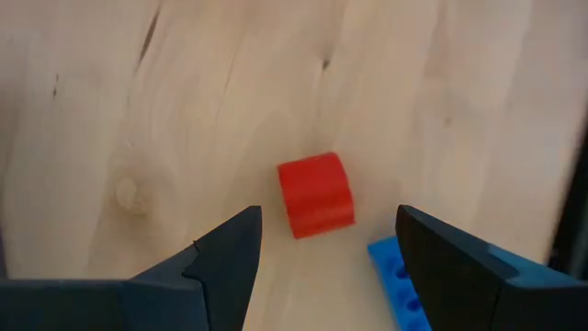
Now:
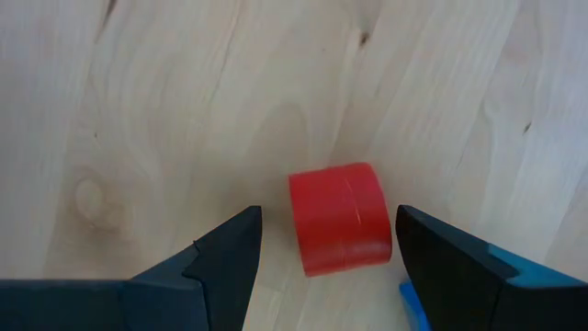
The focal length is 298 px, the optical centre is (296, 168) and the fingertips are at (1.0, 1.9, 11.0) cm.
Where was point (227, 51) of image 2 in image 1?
[229, 76]
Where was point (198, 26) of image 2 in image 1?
[208, 58]
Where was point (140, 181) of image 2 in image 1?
[165, 177]
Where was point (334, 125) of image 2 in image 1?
[308, 126]
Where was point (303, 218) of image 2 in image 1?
[290, 196]
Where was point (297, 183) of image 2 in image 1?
[284, 171]
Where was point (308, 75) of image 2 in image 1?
[287, 92]
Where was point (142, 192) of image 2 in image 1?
[168, 185]
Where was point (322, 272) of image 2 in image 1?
[306, 236]
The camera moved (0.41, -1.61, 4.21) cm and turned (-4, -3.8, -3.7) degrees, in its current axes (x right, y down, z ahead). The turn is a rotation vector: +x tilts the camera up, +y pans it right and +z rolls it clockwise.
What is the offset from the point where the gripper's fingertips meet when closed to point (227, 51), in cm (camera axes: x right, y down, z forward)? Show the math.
Same point in image 1: (229, 76)
Lens distortion: small
Without the rotation = (229, 76) rotated by (4, 3.8, 3.7) degrees = (255, 50)
Parallax in x = 255 − 227 = 28 px
Pixels from centre = 255 − 296 = -41 px
Depth = (focal length × move right − pixels from centre × move ahead) / parallax = (298 × 0.41 − (-41) × 4.21) / 28 = (122.18 − (-172.61)) / 28 = 294.79 / 28 = 10.5 cm
Right of the camera = (x − centre x) × depth / focal length = (227 − 296) × 10.5 / 298 = -2.4 cm
Down from the camera = (y − centre y) × depth / focal length = (51 − 168) × 10.5 / 298 = -4.1 cm
From the fingertips = (right, down, depth) − fingertips = (-2.4, -4.1, 10.5) − (1.0, 1.9, 11.0) = (-3.4, -6.0, -0.5) cm
Between the fingers? no
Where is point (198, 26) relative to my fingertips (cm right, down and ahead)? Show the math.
Same point in image 1: (208, 58)
Lens distortion: small
Without the rotation = (208, 58) rotated by (4, 3.8, 3.7) degrees = (235, 31)
Parallax in x = 235 − 198 = 37 px
Pixels from centre = 235 − 296 = -61 px
Depth = (focal length × move right − pixels from centre × move ahead) / parallax = (298 × 0.41 − (-61) × 4.21) / 37 = (122.18 − (-256.81)) / 37 = 378.99 / 37 = 10.2 cm
Right of the camera = (x − centre x) × depth / focal length = (198 − 296) × 10.2 / 298 = -3.4 cm
Down from the camera = (y − centre y) × depth / focal length = (26 − 168) × 10.2 / 298 = -4.9 cm
From the fingertips = (right, down, depth) − fingertips = (-3.4, -4.9, 10.2) − (1.0, 1.9, 11.0) = (-4.4, -6.8, -0.8) cm
Between the fingers? no
